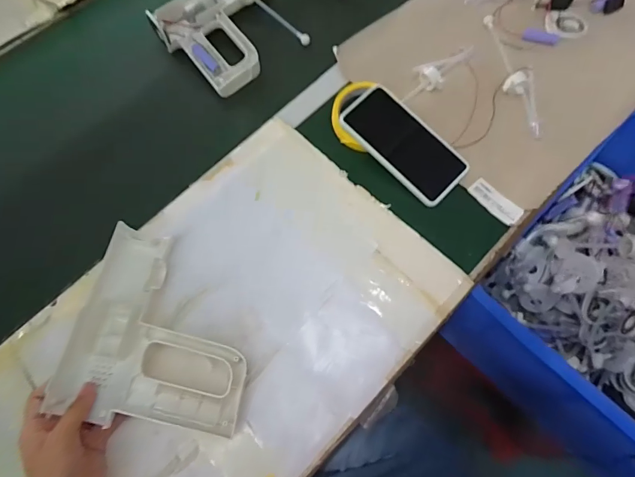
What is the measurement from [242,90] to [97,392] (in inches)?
17.76

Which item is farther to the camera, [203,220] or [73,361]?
[203,220]

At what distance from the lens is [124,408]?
394mm

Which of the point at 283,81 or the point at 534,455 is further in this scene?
the point at 534,455

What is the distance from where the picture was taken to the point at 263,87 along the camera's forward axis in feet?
2.029

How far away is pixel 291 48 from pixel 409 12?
191 mm

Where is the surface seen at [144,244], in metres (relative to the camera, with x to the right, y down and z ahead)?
(-0.206, 0.007, 0.461)

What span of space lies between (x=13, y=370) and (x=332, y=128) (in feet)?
1.657

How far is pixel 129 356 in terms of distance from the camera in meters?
0.430

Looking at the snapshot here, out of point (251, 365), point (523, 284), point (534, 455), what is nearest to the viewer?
point (251, 365)

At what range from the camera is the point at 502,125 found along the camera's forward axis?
0.528 m

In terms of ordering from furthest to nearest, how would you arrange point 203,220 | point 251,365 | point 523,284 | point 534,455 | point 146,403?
point 534,455
point 523,284
point 203,220
point 251,365
point 146,403

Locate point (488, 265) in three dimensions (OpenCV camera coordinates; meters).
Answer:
(0.208, 0.032, 0.472)

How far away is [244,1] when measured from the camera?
0.622 m

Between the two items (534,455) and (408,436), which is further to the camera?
(534,455)

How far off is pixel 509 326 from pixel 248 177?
38.7cm

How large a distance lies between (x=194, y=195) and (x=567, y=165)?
48.1cm

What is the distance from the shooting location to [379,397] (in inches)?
16.85

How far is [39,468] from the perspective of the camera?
1.200 ft

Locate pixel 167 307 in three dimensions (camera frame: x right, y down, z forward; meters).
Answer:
(-0.175, 0.081, 0.454)

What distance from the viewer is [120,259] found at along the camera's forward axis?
0.449m

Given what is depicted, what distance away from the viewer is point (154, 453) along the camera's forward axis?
417 mm

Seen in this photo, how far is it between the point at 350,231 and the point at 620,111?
40.3cm
